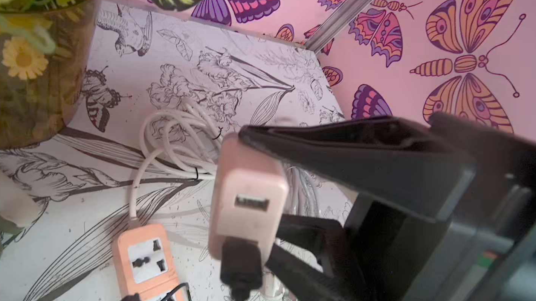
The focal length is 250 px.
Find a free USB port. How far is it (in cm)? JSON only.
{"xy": [246, 201], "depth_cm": 9.4}
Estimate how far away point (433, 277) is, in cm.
8.9
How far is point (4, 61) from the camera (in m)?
0.16
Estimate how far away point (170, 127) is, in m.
0.32
